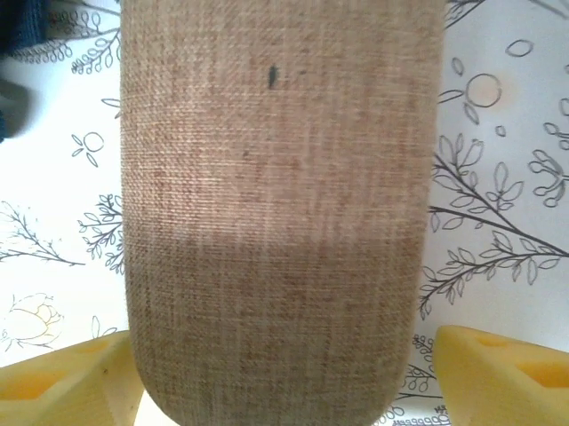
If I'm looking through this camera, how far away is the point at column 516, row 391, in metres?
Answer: Close to 0.062 metres.
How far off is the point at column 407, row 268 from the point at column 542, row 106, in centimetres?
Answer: About 6.3 centimetres apart.
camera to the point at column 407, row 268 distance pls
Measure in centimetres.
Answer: Somewhere near 6.9 centimetres.
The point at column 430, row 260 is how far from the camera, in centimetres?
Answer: 9.7 centimetres, roughly.
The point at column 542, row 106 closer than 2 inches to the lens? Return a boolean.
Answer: False
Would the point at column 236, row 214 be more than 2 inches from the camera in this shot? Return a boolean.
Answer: True
